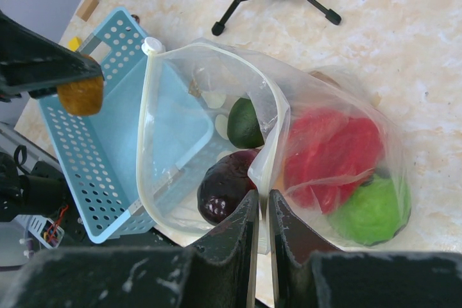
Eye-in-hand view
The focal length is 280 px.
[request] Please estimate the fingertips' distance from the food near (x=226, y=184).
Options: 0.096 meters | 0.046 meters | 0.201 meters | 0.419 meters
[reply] 0.046 meters
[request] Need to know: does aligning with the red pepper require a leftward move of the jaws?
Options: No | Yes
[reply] No
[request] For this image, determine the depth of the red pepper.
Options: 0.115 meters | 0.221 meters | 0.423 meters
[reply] 0.221 meters
